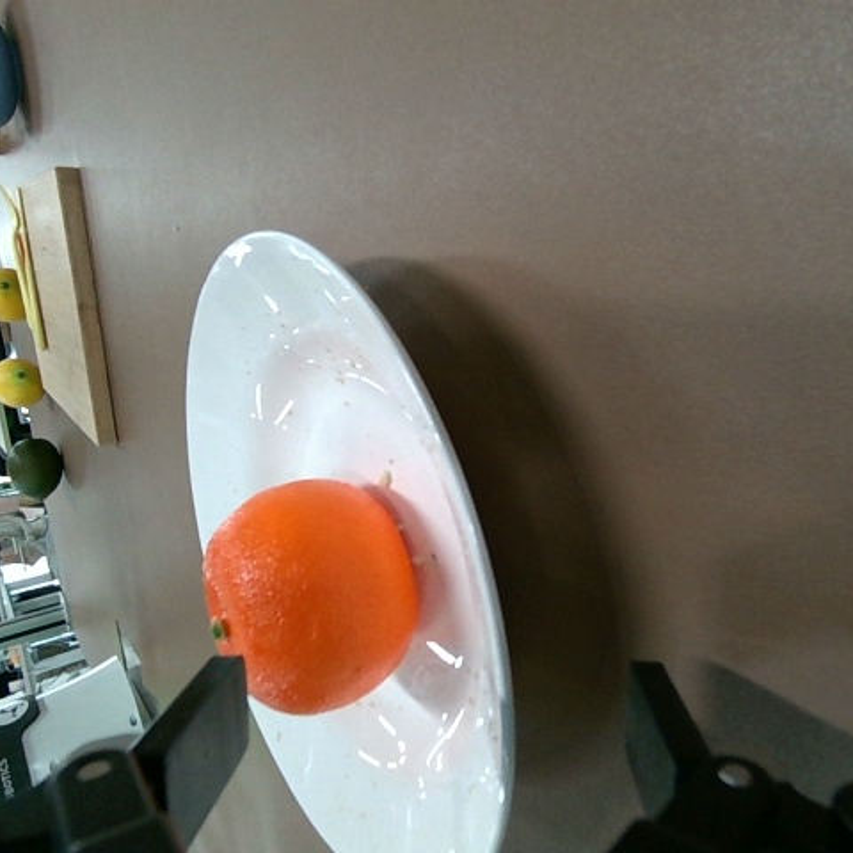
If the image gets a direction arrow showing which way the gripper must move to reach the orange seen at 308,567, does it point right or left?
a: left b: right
a
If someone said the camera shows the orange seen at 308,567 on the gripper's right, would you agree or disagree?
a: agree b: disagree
b
